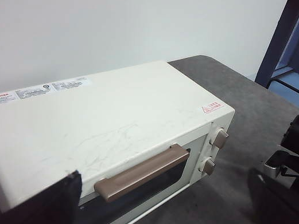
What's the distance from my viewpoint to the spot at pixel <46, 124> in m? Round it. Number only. 0.36
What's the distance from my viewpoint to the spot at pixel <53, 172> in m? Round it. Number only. 0.29
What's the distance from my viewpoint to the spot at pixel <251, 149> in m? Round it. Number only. 0.69
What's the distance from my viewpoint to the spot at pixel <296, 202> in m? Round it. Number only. 0.08
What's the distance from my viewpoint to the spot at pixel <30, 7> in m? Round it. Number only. 0.62
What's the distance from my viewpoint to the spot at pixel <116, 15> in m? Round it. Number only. 0.76
